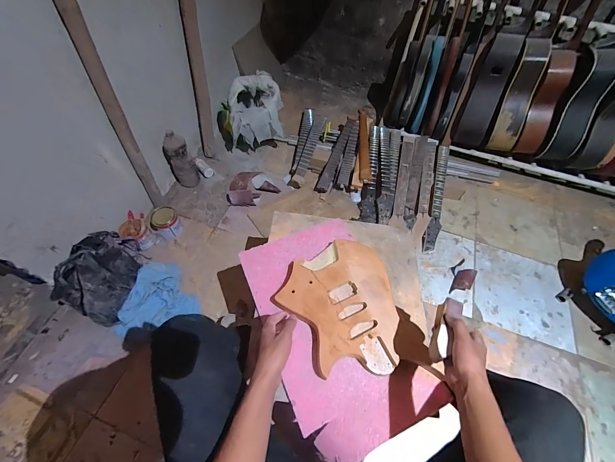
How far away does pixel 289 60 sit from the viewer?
73.63 inches

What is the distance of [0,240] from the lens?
2.674ft

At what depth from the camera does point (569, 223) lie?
1401mm

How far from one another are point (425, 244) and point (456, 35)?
1.025 m

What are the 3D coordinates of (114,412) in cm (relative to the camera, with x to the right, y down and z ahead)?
(-65.4, 61.4, 93.2)

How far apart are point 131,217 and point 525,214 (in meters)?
1.907

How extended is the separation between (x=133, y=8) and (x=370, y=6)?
120.1 centimetres

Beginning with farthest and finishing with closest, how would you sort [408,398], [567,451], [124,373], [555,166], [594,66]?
[555,166]
[594,66]
[124,373]
[408,398]
[567,451]

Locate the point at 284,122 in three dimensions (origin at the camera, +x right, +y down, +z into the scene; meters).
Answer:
(-0.150, -0.708, 1.793)

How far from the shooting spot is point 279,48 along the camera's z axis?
6.019 feet

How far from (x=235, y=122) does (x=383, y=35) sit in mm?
1024

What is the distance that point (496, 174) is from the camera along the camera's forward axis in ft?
5.215

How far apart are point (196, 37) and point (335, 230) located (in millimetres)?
1067

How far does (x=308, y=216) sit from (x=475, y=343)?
54.1 cm

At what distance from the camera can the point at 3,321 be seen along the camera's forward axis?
1.064m

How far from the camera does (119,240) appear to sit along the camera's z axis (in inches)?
45.75

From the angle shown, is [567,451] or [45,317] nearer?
[567,451]

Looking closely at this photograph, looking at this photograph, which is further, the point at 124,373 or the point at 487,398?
the point at 124,373

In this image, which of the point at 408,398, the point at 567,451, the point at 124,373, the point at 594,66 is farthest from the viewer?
the point at 594,66

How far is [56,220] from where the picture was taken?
0.942 meters

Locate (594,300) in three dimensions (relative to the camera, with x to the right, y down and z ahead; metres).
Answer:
(1.126, 0.271, 1.081)

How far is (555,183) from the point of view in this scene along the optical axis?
5.237 feet
